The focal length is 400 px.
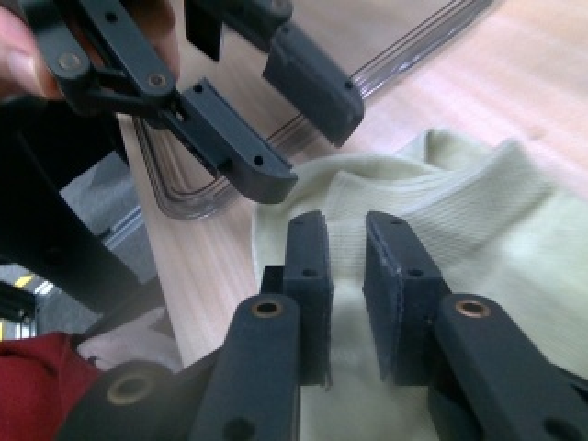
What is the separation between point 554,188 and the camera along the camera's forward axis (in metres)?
0.104

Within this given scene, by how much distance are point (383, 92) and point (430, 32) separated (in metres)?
0.037

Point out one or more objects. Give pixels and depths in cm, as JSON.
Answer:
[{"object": "sock", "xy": [489, 239], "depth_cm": 9.8}]

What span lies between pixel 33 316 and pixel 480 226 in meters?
1.566

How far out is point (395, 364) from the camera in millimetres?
75

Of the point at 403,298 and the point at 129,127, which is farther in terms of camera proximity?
the point at 129,127

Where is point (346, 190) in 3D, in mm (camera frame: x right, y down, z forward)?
(18, -10, 137)

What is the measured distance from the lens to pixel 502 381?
0.166 feet

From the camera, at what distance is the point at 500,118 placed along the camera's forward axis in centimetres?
14.3

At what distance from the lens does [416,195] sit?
11.6 cm

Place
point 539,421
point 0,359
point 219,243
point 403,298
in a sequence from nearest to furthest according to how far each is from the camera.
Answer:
1. point 539,421
2. point 403,298
3. point 219,243
4. point 0,359

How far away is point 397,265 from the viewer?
75mm

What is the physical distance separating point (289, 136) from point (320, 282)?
5.00 inches

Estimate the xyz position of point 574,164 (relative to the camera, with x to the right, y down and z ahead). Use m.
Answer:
(0.089, -0.018, 0.122)

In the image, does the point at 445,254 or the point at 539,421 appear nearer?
the point at 539,421

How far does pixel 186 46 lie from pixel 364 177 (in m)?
0.219

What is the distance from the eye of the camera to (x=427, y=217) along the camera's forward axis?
0.105m

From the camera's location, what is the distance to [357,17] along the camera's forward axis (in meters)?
0.215
